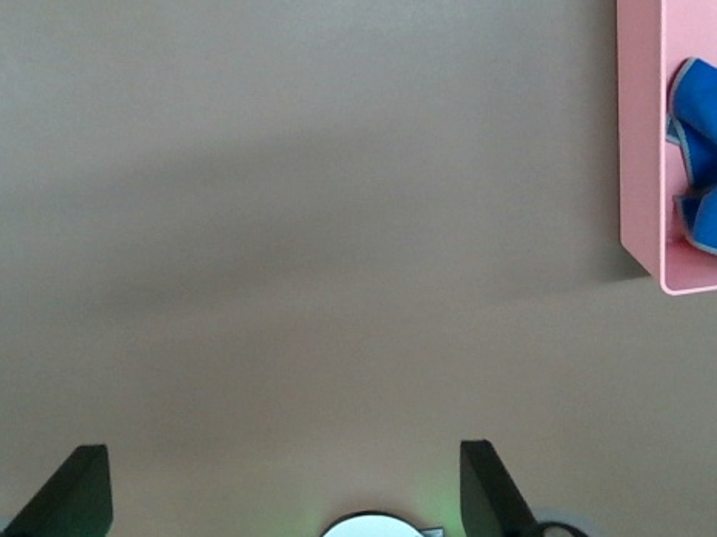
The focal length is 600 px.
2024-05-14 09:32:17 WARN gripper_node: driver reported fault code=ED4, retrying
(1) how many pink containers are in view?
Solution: There is one pink container.
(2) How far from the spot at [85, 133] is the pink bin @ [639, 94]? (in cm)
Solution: 53.0cm.
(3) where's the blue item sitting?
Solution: inside the pink bin
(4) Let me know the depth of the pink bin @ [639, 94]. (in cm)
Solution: 53.5cm.
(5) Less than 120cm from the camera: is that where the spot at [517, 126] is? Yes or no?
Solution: Yes.
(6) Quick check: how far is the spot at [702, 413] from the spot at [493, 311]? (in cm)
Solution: 28.2cm.
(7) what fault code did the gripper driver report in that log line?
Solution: The gripper driver reported fault code ED4.
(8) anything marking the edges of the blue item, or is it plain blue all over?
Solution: It has a lighter greyish trim along its edges.
